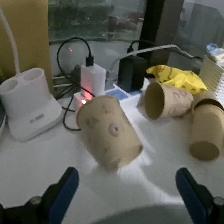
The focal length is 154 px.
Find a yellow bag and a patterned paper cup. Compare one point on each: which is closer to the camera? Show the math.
Yellow bag: pixel (179, 78), depth ≈ 30.6 cm
Patterned paper cup: pixel (108, 132), depth ≈ 18.2 cm
Comparison: 18.2 < 30.6
Closer: patterned paper cup
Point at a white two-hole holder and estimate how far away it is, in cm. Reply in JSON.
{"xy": [32, 106], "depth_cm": 22.7}
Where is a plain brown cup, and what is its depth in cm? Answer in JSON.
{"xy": [208, 128], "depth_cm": 21.8}
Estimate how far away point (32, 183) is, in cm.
16.6
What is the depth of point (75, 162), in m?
0.205
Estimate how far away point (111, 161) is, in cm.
17.7
